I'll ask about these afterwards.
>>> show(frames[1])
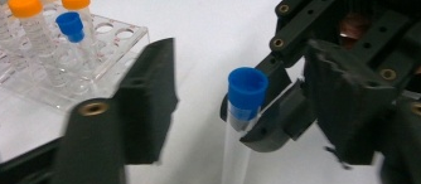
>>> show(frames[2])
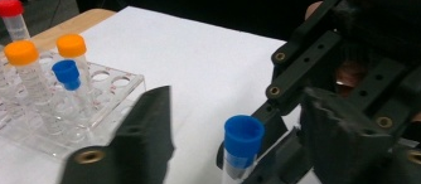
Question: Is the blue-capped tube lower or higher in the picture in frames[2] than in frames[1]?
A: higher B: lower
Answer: B

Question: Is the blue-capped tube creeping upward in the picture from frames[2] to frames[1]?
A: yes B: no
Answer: A

